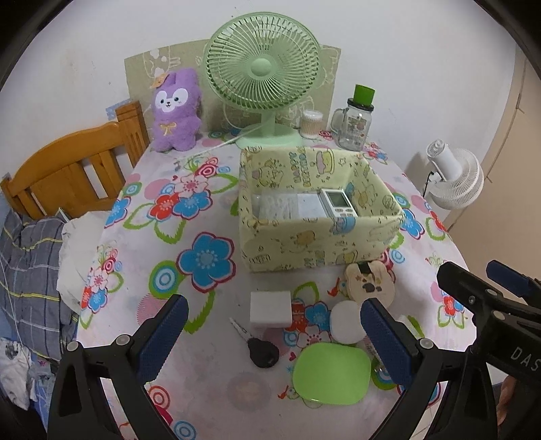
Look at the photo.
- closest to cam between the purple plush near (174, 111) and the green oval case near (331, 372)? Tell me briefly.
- The green oval case.
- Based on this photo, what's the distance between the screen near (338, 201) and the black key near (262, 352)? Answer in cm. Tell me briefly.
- Looks like 25.1 cm.
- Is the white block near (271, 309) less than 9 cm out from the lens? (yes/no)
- No
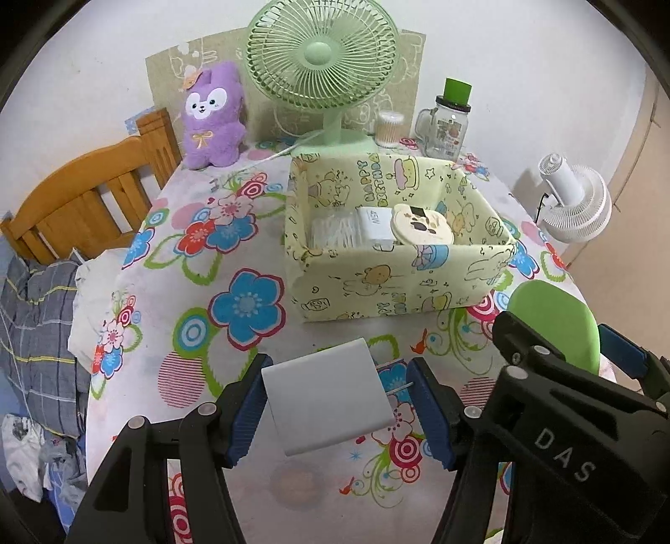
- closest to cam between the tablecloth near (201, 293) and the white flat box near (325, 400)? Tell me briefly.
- The white flat box.
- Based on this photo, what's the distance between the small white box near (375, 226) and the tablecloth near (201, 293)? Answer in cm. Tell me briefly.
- Looks like 20.9 cm.
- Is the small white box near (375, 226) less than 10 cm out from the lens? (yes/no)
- No
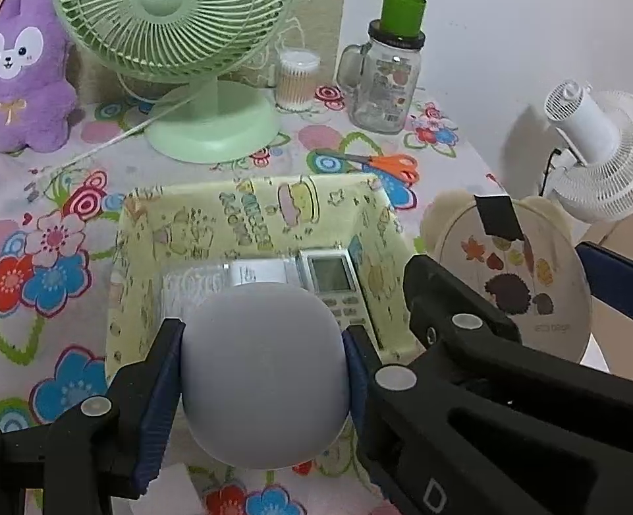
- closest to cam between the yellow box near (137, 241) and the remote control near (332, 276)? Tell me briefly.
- The yellow box.
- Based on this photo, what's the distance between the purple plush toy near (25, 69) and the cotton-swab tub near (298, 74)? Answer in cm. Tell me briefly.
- Looks like 34.7 cm.
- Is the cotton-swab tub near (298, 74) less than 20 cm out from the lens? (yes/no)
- No
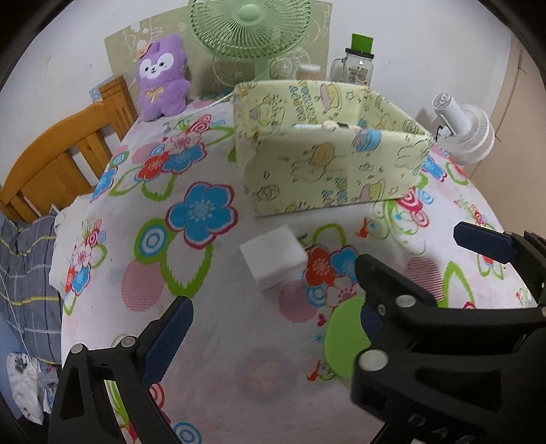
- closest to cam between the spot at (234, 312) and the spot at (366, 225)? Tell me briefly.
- The spot at (234, 312).
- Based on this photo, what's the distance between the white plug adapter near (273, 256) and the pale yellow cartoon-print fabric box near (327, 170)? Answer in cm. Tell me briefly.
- Looks like 8.5 cm.
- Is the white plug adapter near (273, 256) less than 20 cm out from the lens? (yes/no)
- Yes
